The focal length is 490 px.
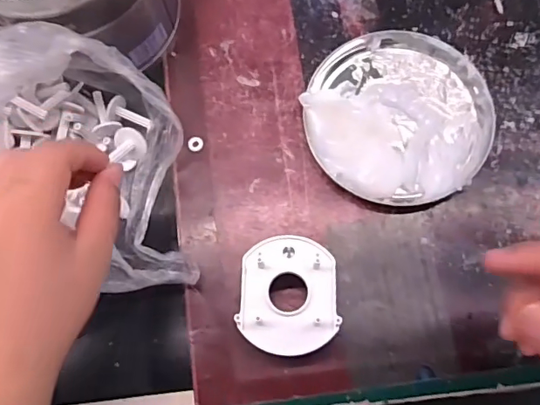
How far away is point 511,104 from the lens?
35.5cm

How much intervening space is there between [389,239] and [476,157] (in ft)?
0.279

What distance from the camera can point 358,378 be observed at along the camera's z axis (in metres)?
0.310

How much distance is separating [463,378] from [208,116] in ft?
0.805

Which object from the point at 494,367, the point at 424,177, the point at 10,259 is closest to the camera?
the point at 10,259

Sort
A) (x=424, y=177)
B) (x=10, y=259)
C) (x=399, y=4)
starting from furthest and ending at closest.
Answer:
(x=399, y=4) > (x=424, y=177) > (x=10, y=259)

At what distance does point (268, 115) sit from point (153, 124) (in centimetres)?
8.2

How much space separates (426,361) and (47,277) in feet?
0.750

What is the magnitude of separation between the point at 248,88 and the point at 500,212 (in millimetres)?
197

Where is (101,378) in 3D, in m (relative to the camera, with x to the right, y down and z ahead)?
(-0.106, 0.111, 0.310)

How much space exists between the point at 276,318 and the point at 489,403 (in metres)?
0.279

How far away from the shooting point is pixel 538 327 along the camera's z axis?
193mm

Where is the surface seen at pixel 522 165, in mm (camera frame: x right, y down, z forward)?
(176, -26, 344)

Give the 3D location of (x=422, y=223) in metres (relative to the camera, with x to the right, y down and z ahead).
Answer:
(0.104, 0.014, 0.336)

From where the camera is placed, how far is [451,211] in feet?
1.104

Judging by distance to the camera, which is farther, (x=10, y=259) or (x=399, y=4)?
(x=399, y=4)

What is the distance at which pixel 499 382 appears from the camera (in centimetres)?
30.5

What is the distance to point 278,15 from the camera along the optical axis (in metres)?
0.382

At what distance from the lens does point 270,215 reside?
13.44 inches

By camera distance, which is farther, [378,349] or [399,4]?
[399,4]

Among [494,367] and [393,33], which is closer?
[494,367]

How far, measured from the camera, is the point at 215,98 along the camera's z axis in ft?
1.196

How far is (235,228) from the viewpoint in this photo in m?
0.340
